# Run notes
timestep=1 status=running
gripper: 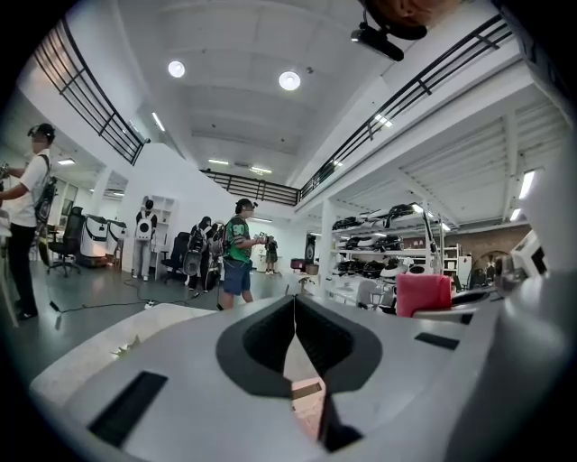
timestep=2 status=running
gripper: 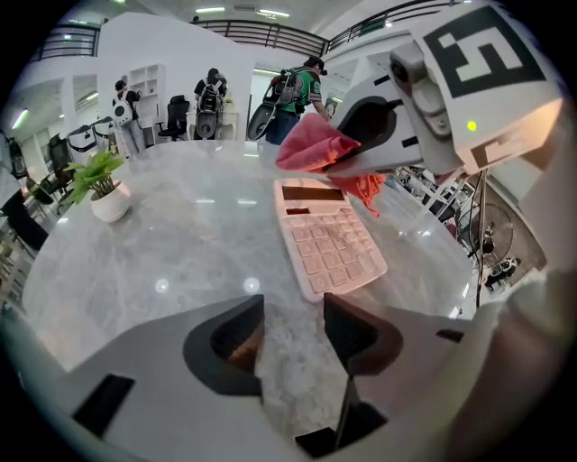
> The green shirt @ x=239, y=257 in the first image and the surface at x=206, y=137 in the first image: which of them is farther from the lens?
the surface at x=206, y=137 in the first image
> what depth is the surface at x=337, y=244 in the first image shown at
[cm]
about 281 centimetres
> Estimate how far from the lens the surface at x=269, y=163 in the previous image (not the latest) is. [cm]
about 704 centimetres
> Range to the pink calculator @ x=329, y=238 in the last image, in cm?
about 15 centimetres
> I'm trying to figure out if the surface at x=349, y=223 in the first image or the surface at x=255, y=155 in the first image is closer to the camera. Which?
the surface at x=349, y=223 in the first image
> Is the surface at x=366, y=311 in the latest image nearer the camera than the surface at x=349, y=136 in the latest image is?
yep
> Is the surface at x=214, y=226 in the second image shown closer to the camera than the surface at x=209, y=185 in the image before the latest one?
yep
